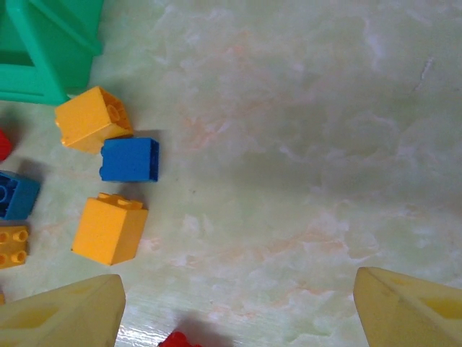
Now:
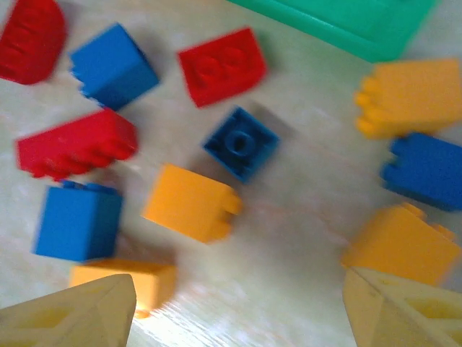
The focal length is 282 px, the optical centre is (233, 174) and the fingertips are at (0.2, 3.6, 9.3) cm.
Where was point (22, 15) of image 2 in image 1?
out of view
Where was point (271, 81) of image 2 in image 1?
[26, 137]
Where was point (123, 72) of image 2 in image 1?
out of view
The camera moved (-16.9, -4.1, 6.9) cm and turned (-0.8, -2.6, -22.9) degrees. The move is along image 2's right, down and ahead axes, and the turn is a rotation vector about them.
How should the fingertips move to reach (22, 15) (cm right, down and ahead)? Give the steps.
In image 1: out of view, so can't triangulate
Depth ≈ 19.7 cm
Right of the camera ≈ -14.9 cm
Down from the camera ≈ -11.2 cm
From the fingertips = (right, down, depth) − fingertips = (-14.9, -11.2, 19.7) − (0.2, 3.6, 9.3) = (-15.1, -14.8, 10.4) cm
Between the fingers? no
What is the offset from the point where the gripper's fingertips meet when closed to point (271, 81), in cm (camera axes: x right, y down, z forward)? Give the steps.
In image 1: (26, 137)
Lens distortion: small
Without the rotation = (26, 137) rotated by (0.8, 2.6, 22.9) degrees = (74, 61)
Parallax in x = 74 − 271 = -197 px
Pixels from centre = 74 − 233 = -159 px
Depth = (focal length × move right − pixels from centre × move ahead) / parallax = (282 × (-16.9) − (-159) × 6.9) / (-197) = (-4765.8 − (-1097.1)) / (-197) = -3668.7 / (-197) = 18.6 cm
Right of the camera = (x − centre x) × depth / focal length = (271 − 233) × 18.6 / 282 = 2.5 cm
Down from the camera = (y − centre y) × depth / focal length = (81 − 174) × 18.6 / 282 = -6.1 cm
From the fingertips = (right, down, depth) − fingertips = (2.5, -6.1, 18.6) − (0.2, 3.6, 9.3) = (2.3, -9.7, 9.3) cm
Between the fingers? no
